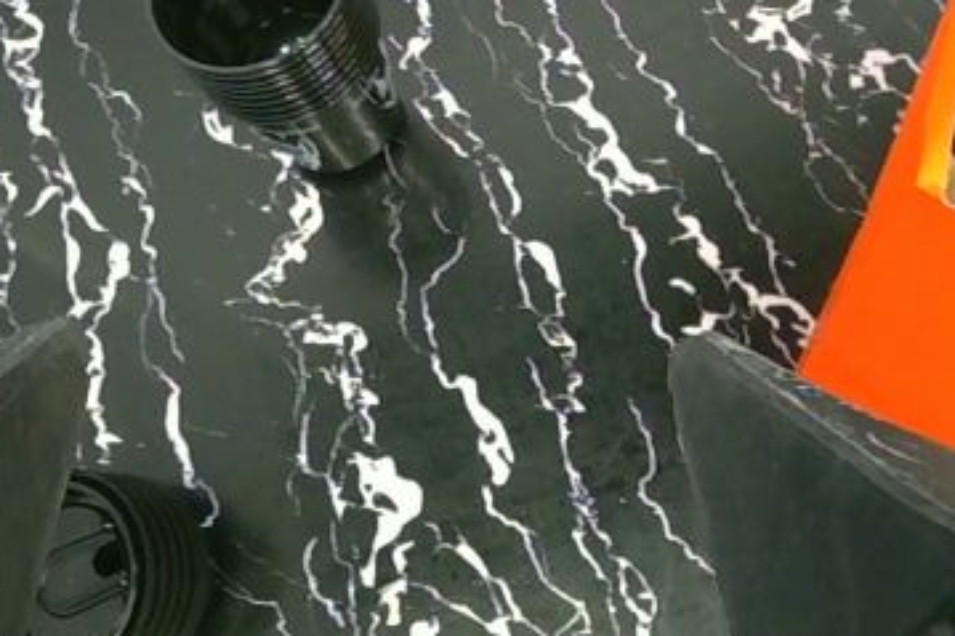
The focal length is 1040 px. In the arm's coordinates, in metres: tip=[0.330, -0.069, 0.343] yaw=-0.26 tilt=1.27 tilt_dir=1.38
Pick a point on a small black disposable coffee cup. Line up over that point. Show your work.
Small black disposable coffee cup: pixel (264, 9)
Where the gripper would land: (569, 552)
Gap right in the image: about -0.123 m
Gap up in the image: about 0.244 m
Image right, in the arm's axes = (cos(yaw), sin(yaw)) = (cos(-0.26), sin(-0.26)) = (0.966, -0.257)
Image up, in the arm's axes = (-sin(yaw), cos(yaw)) = (0.257, 0.966)
Move = gap right * image right + gap up * image up = -0.123 * (0.966, -0.257) + 0.244 * (0.257, 0.966) = (-0.056, 0.267) m
Target = tip + move = (0.330, -0.069) + (-0.056, 0.267) = (0.274, 0.198) m
Distance to move = sqrt((-0.056)^2 + 0.267^2) = 0.273 m
Already lined up (within 0.02 m)? 0.273 >= 0.02, so no
